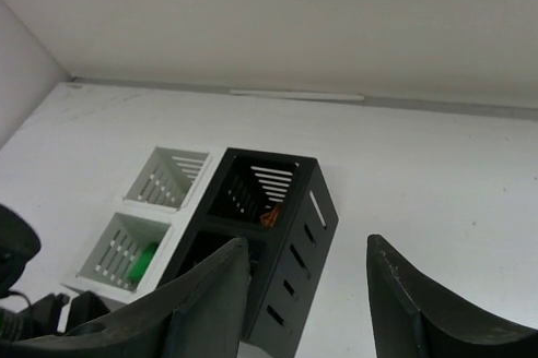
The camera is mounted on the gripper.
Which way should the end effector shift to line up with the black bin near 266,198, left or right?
left
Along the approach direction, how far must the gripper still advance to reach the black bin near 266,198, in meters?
approximately 0.251 m
